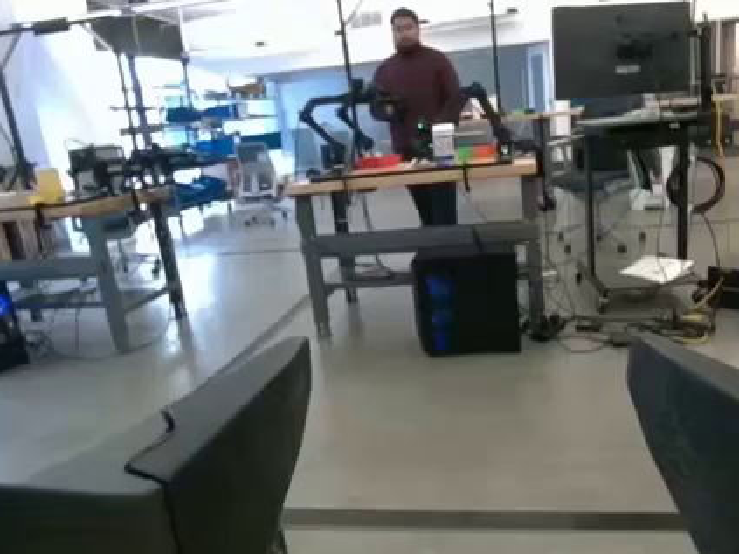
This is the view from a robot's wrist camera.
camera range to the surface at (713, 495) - 8 cm
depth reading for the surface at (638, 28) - 250 cm
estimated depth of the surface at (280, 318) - 341 cm
